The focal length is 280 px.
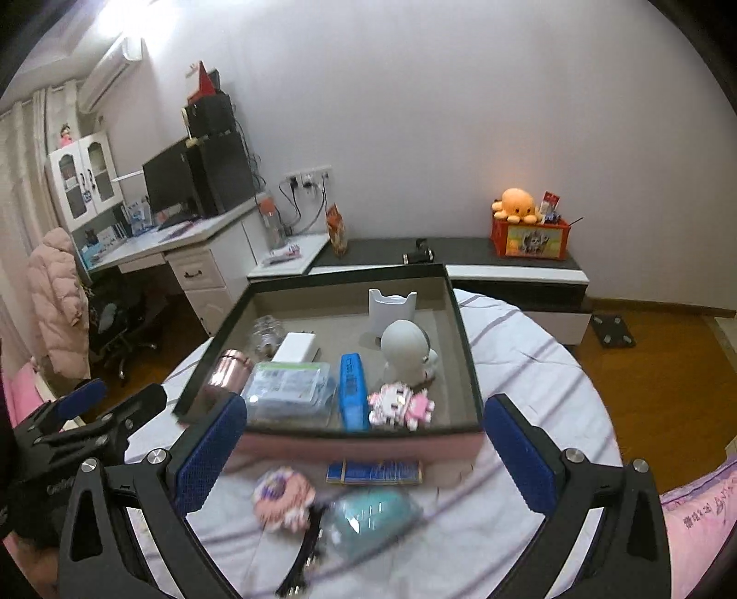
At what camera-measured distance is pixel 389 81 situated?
898 mm

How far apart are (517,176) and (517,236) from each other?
0.312 metres

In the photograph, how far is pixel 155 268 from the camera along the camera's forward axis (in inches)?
76.99

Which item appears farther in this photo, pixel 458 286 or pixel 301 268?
pixel 301 268

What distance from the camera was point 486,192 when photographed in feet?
3.653

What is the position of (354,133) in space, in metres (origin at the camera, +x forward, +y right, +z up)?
(1.084, -0.037, 0.817)

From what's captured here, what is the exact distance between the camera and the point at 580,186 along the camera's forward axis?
939 mm

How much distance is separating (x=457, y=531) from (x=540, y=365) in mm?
192

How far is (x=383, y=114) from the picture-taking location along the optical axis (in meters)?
1.003

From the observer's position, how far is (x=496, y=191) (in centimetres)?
109.9

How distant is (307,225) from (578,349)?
59.50 inches

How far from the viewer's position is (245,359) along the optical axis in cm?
30.0

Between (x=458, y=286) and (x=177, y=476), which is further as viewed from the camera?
(x=458, y=286)

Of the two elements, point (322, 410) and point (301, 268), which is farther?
point (301, 268)

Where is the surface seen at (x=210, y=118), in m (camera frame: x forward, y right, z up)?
(0.894, -0.674, 0.872)

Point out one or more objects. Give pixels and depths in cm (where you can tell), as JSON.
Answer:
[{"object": "pink ring-shaped toy", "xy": [283, 498]}, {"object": "flat blue packet", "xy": [374, 472], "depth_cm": 20.3}, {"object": "pink block toy", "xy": [401, 406], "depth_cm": 23.2}, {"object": "dark-rimmed tray", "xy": [465, 350], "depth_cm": 24.0}, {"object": "striped round tablecloth", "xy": [530, 383], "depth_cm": 24.9}, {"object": "blue bar", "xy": [353, 387], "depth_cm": 26.8}]

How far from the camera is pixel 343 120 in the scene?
1.054 meters

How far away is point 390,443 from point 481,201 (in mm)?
1251
